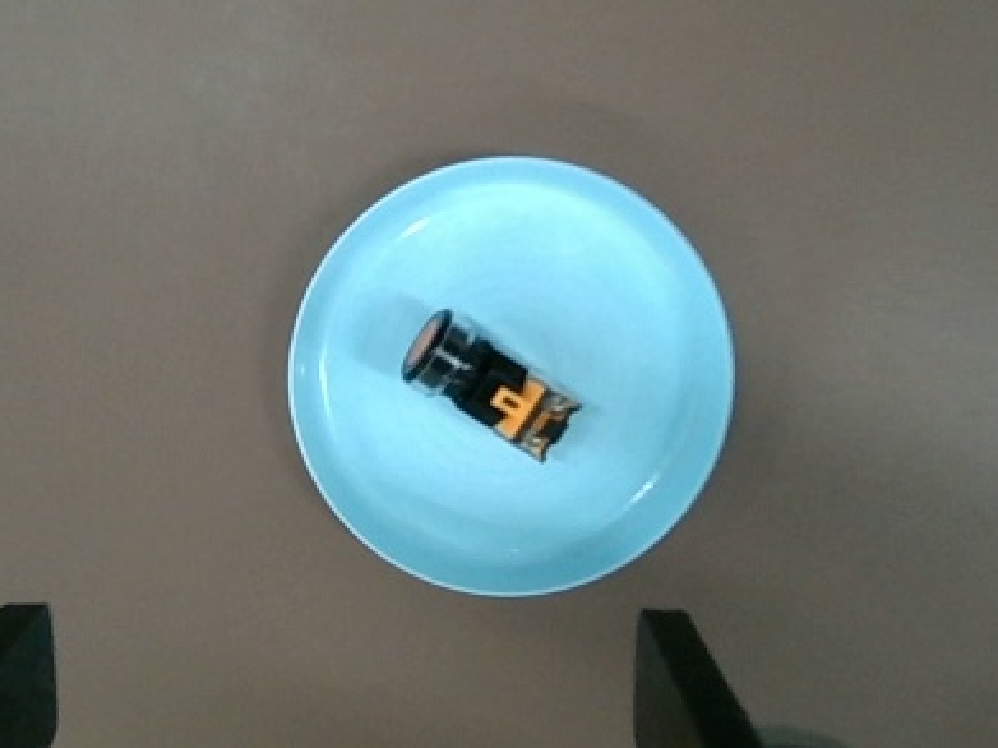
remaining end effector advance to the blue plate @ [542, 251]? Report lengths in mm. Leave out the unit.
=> 262
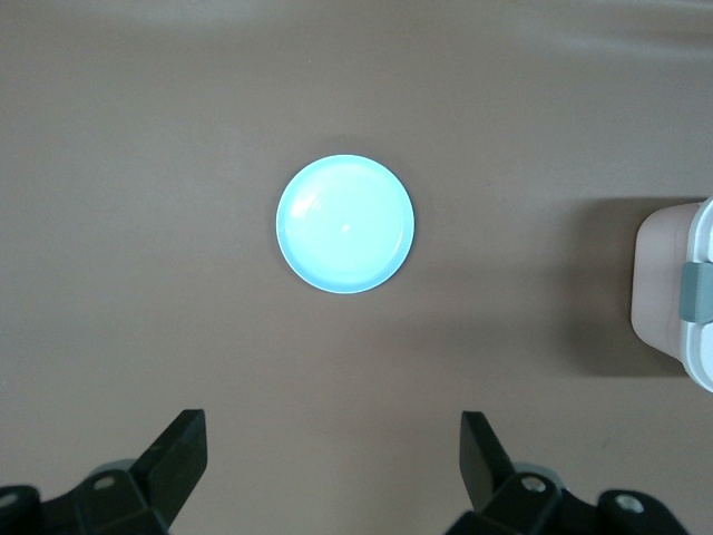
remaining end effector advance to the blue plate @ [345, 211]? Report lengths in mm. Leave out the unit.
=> 435
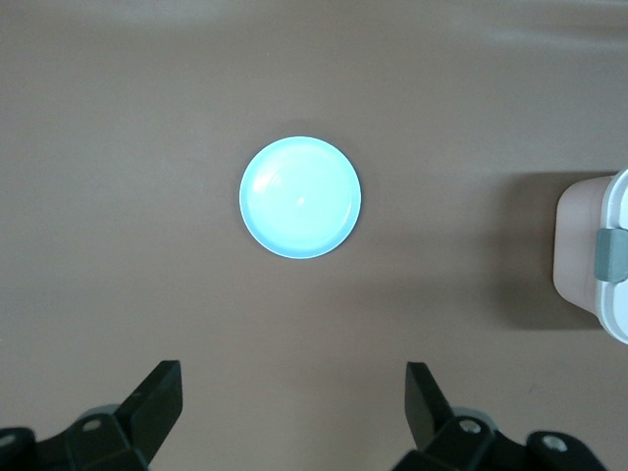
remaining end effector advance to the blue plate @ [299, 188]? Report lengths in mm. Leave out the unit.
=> 436
